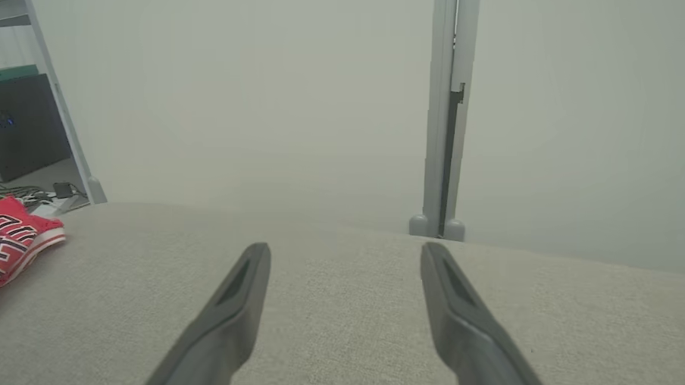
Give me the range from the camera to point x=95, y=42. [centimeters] 92.1 centimeters
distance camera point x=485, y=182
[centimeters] 72.0 centimeters
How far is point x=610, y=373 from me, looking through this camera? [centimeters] 25.8 centimeters
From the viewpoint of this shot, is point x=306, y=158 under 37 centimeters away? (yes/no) no
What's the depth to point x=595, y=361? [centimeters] 26.8 centimeters
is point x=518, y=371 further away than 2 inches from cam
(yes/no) yes
